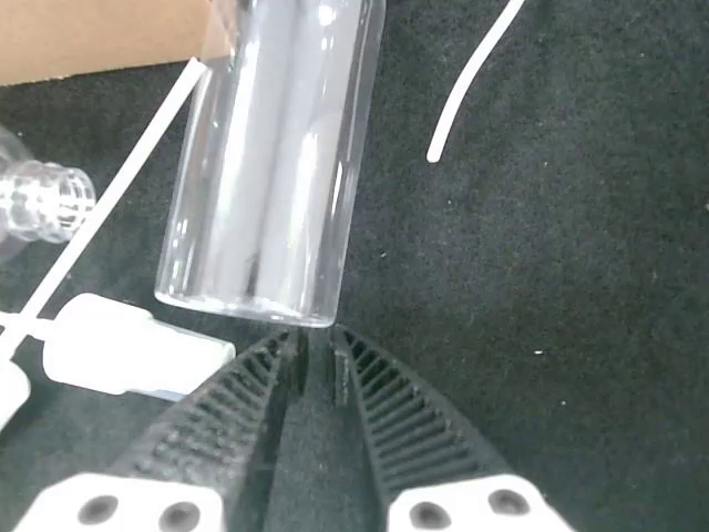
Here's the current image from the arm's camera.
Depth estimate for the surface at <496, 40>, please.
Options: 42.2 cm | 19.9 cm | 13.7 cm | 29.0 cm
13.7 cm
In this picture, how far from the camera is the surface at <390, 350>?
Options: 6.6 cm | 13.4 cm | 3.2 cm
13.4 cm
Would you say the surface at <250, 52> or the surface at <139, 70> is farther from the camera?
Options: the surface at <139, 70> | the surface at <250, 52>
the surface at <139, 70>
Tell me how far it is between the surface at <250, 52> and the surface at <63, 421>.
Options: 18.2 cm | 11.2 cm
11.2 cm
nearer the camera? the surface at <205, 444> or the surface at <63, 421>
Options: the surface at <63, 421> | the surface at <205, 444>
the surface at <205, 444>
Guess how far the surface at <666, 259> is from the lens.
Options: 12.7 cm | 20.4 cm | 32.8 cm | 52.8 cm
12.7 cm
